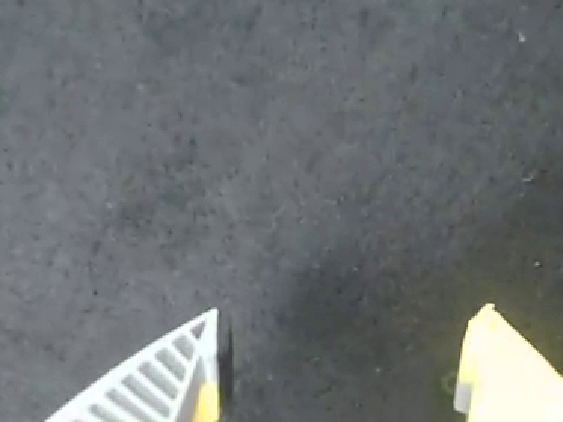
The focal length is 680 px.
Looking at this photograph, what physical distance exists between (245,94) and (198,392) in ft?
0.209

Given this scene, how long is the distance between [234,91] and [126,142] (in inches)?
1.01

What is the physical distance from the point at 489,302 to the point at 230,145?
0.215 ft

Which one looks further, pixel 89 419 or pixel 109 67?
pixel 109 67

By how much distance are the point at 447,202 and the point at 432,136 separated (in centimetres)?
1.4

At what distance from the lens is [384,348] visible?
0.151 meters

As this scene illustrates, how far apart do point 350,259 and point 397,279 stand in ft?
0.036

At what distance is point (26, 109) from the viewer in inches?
5.69

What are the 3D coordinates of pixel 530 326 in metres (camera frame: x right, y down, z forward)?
(0.054, 0.025, 0.151)

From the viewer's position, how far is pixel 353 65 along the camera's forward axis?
14.3cm

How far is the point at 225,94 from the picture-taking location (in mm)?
144

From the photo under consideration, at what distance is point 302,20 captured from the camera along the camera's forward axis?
0.142 m

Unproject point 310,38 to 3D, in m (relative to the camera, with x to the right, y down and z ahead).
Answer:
(0.006, -0.035, 0.142)

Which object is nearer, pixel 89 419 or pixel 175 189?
pixel 89 419

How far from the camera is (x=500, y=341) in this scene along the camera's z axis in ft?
0.385

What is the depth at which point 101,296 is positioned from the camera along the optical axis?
15.0 centimetres

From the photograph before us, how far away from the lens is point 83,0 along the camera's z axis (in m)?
0.141

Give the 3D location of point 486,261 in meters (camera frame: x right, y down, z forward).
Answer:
(0.044, 0.011, 0.149)

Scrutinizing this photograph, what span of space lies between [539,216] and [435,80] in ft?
0.120

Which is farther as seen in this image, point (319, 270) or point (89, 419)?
point (319, 270)

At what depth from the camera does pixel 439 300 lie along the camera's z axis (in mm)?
150
